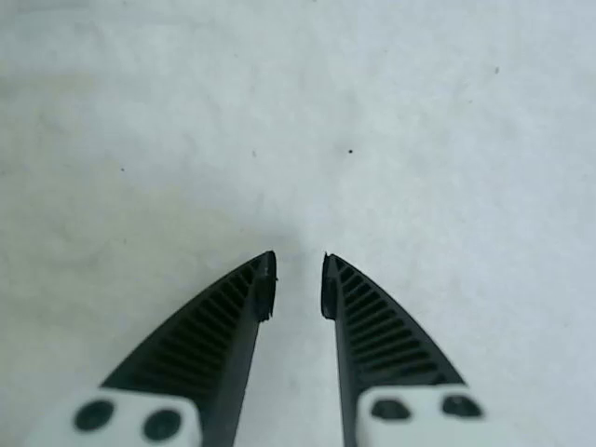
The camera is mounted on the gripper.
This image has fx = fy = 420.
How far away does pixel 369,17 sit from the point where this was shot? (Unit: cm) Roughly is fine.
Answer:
17 centimeters
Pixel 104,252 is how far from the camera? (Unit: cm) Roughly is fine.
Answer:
16 centimeters
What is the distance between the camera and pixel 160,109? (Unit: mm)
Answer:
163 millimeters
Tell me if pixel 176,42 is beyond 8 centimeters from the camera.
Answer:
yes
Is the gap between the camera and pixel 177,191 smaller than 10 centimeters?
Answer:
no
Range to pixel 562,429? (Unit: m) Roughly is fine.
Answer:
0.20 meters
